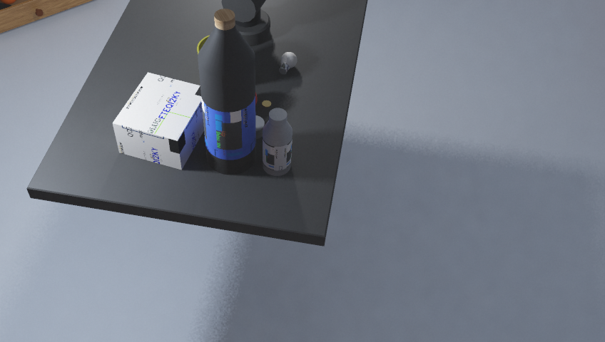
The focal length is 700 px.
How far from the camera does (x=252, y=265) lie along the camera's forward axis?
6.532ft

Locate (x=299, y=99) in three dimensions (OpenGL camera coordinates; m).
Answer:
(-0.006, 0.139, -1.356)

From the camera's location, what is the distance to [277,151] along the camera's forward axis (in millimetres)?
1178

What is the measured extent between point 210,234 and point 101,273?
32.2cm

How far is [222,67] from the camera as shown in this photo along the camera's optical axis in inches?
41.05

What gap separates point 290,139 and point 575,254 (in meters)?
1.256

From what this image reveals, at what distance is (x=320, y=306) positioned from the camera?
1915 millimetres

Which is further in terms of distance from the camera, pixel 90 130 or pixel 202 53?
pixel 90 130

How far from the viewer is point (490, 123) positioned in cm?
240.6

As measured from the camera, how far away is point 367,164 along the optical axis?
2.258 metres

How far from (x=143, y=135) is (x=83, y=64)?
1.451 m

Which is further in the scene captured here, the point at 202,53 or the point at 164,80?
the point at 164,80

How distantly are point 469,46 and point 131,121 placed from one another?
179.2cm

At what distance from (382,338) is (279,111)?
3.053ft

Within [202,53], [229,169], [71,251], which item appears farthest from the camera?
[71,251]

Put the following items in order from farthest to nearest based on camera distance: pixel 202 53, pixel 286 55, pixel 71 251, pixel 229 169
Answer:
pixel 71 251, pixel 286 55, pixel 229 169, pixel 202 53

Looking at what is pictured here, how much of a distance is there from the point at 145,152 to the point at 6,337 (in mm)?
904

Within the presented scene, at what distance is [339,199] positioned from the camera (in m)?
2.161

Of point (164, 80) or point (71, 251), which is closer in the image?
point (164, 80)

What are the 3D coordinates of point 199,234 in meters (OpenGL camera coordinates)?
(-0.303, -0.188, -2.051)

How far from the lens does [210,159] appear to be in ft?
3.987

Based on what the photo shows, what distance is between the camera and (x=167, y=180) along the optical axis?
121.0 centimetres

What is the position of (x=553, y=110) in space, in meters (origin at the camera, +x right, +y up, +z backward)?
(0.886, 0.215, -2.465)
